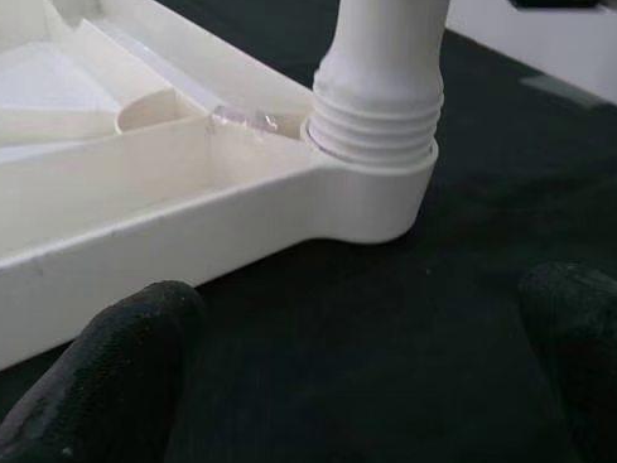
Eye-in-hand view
Input: Tell me the distance between the camera and point (533, 240).
Output: 0.256 metres
Input: Which has the lower depth value, point (80, 409) or point (307, 290)?
Output: point (80, 409)
Input: Please verify whether the lens is less than 0.08 metres from point (382, 75).
Output: nope
Input: Which is the more faraway one, point (221, 162) or point (565, 298)?
Output: point (221, 162)
Input: How far is point (447, 289) from me, looking through this camera?
Output: 0.223 metres
